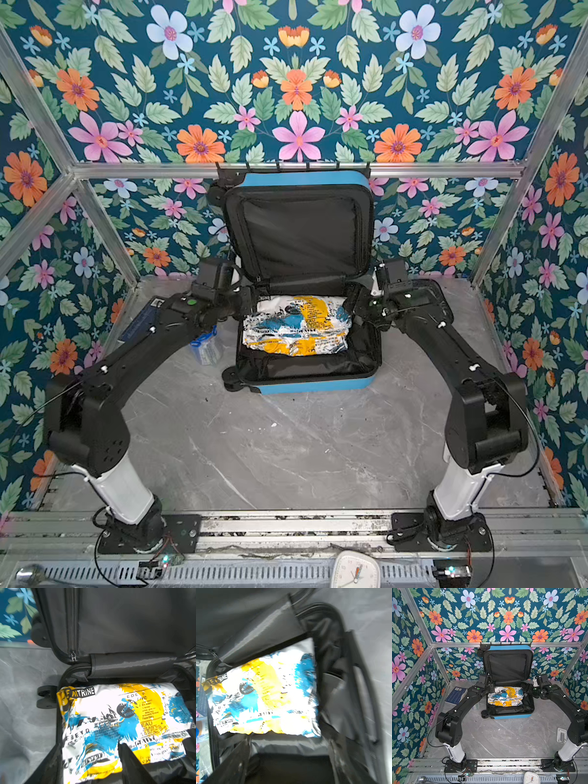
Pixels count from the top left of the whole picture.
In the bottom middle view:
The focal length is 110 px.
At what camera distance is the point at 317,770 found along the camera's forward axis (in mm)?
246

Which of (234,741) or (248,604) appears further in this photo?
(234,741)

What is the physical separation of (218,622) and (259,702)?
17.6 centimetres

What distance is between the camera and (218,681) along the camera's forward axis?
0.988 ft

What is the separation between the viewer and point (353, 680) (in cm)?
16.0

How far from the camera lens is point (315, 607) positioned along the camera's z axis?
0.182m

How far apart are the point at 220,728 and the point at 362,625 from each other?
43.2 cm

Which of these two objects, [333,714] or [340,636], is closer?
[340,636]

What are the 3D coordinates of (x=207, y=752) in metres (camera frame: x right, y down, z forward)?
(-0.421, 0.301, 0.519)

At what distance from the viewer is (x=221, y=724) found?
0.291 meters

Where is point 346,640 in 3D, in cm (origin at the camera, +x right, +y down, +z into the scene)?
(7.6, -6.3, 16.3)

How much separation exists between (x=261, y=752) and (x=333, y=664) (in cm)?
29.7

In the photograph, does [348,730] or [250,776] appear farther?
[250,776]

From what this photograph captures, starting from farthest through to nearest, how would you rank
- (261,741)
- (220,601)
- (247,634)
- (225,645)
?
1. (261,741)
2. (225,645)
3. (247,634)
4. (220,601)

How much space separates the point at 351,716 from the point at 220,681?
32.7 centimetres

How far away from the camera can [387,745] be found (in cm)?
21.2

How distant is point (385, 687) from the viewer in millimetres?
216

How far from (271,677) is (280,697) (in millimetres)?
43

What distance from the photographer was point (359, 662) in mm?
171

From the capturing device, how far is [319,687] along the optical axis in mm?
213

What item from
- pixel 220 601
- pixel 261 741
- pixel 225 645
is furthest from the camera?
pixel 261 741

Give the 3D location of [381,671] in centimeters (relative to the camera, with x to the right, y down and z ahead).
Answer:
(16.7, -2.6, 21.9)

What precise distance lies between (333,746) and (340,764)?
1.2 cm
